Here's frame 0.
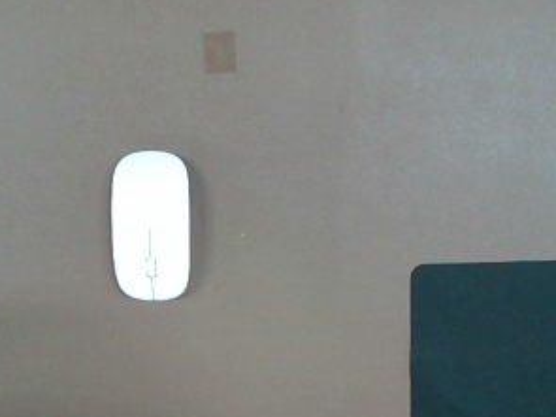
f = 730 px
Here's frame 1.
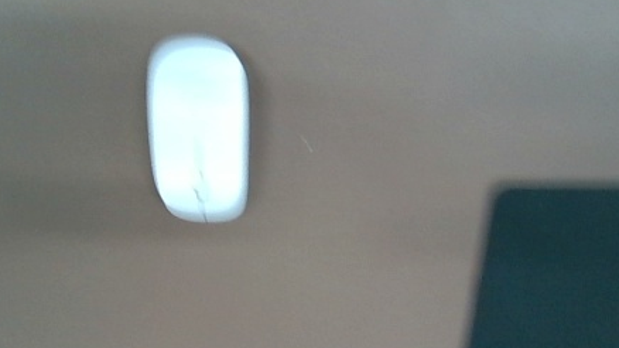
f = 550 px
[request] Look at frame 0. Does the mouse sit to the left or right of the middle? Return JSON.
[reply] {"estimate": "left"}
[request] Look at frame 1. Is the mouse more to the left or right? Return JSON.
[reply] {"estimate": "left"}
